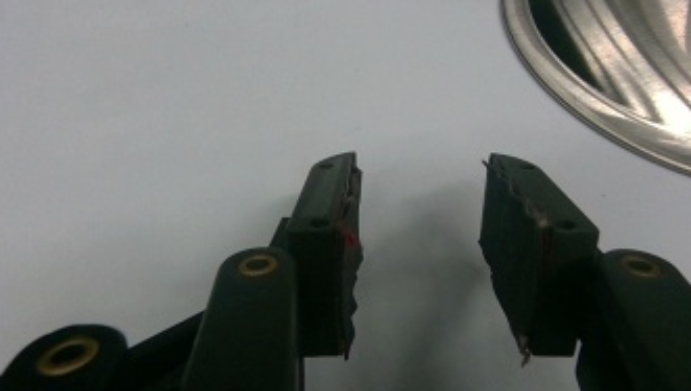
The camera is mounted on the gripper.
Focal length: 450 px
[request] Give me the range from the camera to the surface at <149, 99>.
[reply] approx. 5.9 in
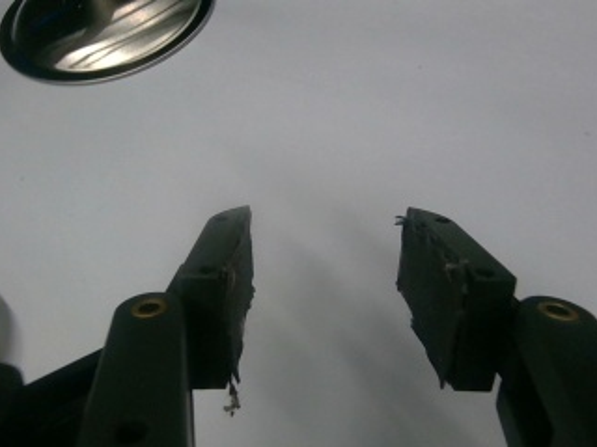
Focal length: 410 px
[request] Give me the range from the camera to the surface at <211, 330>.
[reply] approx. 2.9 in
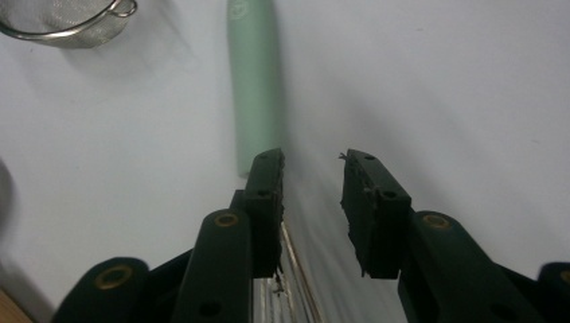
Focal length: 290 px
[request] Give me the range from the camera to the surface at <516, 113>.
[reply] approx. 6.3 in
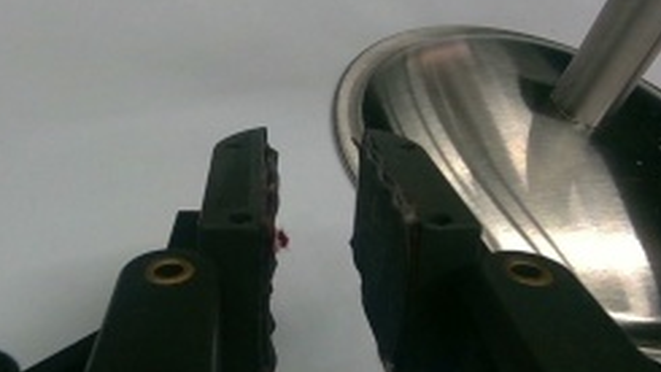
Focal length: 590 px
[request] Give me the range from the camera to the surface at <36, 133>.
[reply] approx. 6.3 in
